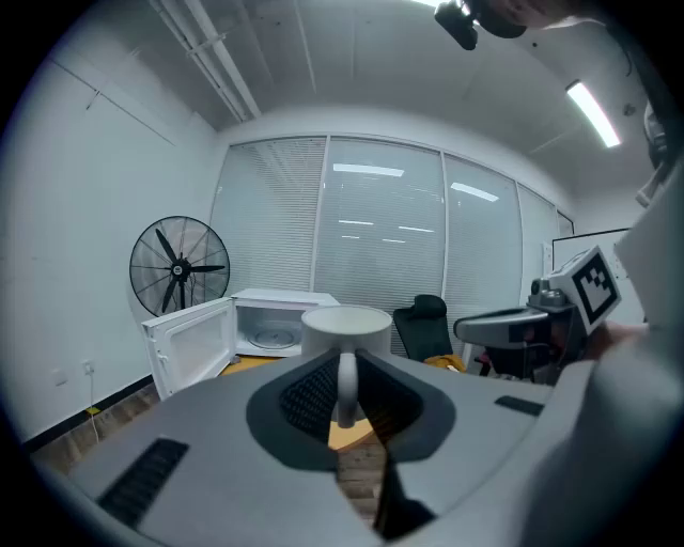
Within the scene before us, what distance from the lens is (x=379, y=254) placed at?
4.104 feet

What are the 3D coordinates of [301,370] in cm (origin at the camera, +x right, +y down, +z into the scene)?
(-2.3, 5.3, 7.8)

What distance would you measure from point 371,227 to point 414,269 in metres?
0.490

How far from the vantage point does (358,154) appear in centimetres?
124.7

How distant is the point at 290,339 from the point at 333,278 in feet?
2.090

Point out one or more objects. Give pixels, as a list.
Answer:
- cup (345, 319)

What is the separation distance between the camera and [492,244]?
1.245 metres

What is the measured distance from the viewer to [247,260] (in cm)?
126.2

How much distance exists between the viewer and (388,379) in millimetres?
70

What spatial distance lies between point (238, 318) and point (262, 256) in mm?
794

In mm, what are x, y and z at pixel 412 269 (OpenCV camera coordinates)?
(551, -25, 1250)

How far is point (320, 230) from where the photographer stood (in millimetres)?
1252

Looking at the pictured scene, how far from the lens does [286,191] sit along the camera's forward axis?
1256 mm

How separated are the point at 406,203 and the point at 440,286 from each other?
763mm

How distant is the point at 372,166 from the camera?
4.092 feet
